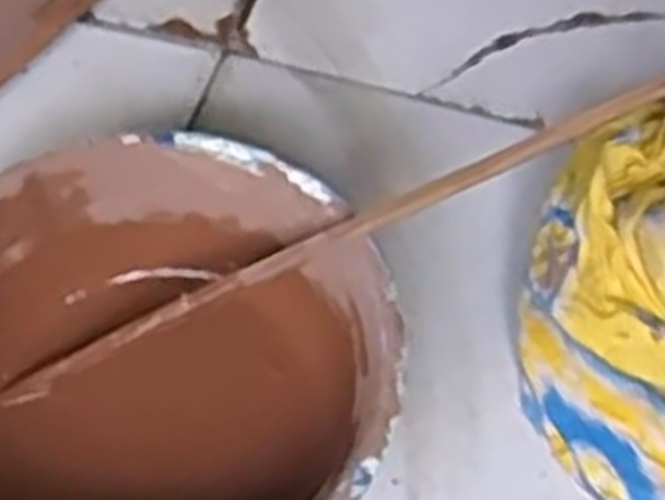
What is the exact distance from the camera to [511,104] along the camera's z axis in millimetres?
628

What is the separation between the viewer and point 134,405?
21.55 inches

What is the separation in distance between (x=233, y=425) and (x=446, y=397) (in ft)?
0.301

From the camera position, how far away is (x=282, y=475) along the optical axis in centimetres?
52.8

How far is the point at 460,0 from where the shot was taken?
668 millimetres

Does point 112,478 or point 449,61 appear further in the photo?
point 449,61

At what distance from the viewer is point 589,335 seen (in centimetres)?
50.6

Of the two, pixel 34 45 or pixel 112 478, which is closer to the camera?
pixel 112 478

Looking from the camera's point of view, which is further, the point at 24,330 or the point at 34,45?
the point at 34,45

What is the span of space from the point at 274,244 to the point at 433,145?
0.106 meters

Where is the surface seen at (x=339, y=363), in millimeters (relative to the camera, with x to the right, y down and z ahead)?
(3, 49, 547)

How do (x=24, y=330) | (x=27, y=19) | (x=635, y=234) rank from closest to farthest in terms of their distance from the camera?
(x=635, y=234), (x=24, y=330), (x=27, y=19)

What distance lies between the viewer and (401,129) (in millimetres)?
618

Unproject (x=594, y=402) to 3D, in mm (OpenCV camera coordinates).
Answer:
(104, 61, 503)

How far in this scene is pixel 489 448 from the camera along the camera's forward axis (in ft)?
1.741

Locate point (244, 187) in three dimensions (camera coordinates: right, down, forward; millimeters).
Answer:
(-37, -26, 540)

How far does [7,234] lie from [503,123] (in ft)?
0.787

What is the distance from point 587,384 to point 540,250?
0.208ft

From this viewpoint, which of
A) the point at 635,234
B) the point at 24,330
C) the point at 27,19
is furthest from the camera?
the point at 27,19

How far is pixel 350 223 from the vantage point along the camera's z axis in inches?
19.89

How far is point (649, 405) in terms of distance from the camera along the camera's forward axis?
0.492 m

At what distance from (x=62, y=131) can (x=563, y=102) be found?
24.6 cm
